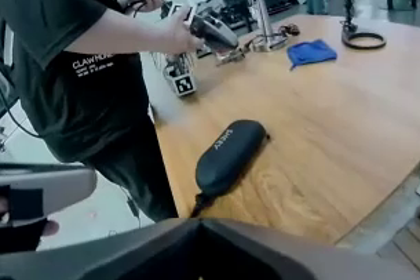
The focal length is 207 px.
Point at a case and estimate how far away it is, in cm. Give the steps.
Location: (226, 152)
Edge pixels: (195, 198), (258, 122)
Apparent size = sqrt((258 - 195)^2 + (198 - 122)^2) = 99 px
Actual size ≈ 17.1 cm
Distance = focal length * actual size / apparent size = 207 * 17.1 / 99 = 35.8 cm
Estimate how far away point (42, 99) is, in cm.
44.9
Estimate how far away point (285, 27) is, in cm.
82.1
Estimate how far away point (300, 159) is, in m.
0.325
